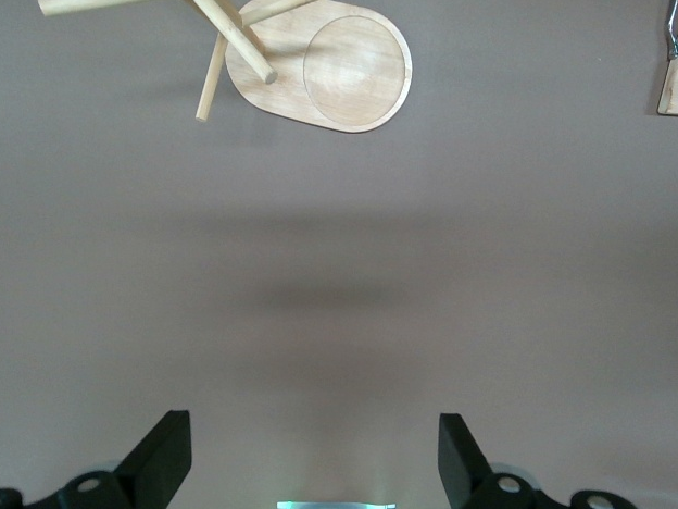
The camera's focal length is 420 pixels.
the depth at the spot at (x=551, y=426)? 64.4 cm
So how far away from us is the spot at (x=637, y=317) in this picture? 59.3 cm
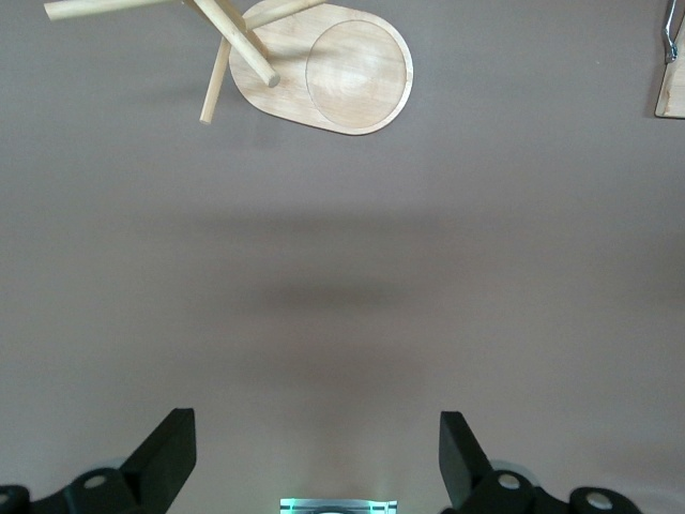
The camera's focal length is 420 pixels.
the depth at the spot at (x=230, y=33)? 25.2 cm
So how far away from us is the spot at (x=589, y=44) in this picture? 49.2 cm
